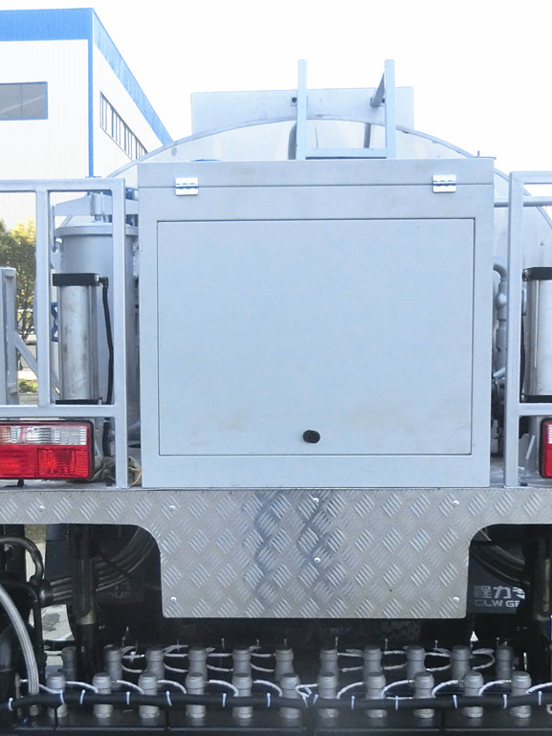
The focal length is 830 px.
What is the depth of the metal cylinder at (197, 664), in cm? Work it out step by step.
Edge pixels: (202, 646), (203, 678)
True size ≈ 8.9 cm
Apparent size = √((203 − 202)² + (678 − 646)²) = 32 px
Depth = focal length × true size ÷ apparent size = 830 × 8.9 ÷ 32 = 230.8 cm
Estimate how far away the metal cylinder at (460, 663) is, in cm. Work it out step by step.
Edge pixels: (459, 645), (459, 681)
True size ≈ 9.9 cm
Apparent size = 681 − 645 = 36 px
Depth = focal length × true size ÷ apparent size = 830 × 9.9 ÷ 36 = 228.2 cm
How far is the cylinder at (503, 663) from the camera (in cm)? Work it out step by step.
Edge pixels: (503, 642), (503, 680)
True size ≈ 10.2 cm
Apparent size = 680 − 642 = 38 px
Depth = focal length × true size ÷ apparent size = 830 × 10.2 ÷ 38 = 222.8 cm
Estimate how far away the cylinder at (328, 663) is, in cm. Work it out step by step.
Edge pixels: (333, 647), (332, 676)
True size ≈ 7.7 cm
Apparent size = √((333 − 332)² + (676 − 647)²) = 29 px
Depth = focal length × true size ÷ apparent size = 830 × 7.7 ÷ 29 = 220.4 cm
